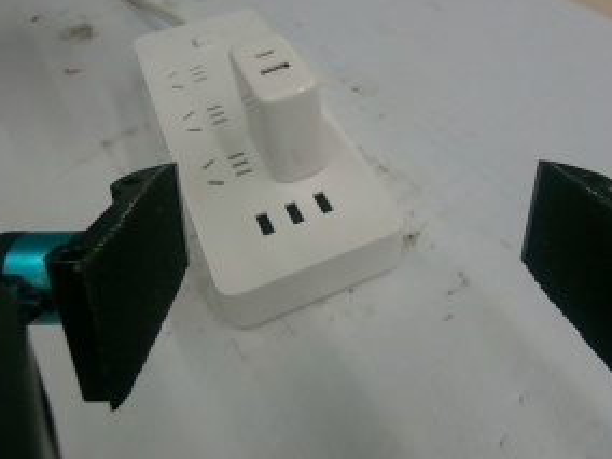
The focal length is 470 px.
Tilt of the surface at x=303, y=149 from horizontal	90°
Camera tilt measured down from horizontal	53°
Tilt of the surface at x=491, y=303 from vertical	90°
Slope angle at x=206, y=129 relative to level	0°
